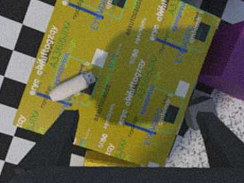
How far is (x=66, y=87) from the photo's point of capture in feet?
0.501

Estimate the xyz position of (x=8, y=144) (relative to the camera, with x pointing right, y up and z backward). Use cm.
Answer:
(-11.9, -5.5, -22.6)

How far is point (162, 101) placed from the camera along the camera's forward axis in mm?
170

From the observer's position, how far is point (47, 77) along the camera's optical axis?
0.520 ft

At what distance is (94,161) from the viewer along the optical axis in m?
0.207

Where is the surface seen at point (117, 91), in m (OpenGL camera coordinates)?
(-0.004, 0.000, -0.165)

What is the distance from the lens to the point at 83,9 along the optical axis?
156 millimetres

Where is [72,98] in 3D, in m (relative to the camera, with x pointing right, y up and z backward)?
(-0.038, -0.005, -0.162)

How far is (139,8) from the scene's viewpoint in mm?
160

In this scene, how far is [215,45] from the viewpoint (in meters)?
0.189

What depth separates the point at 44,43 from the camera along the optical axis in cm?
15.5

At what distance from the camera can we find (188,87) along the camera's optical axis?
0.563 feet
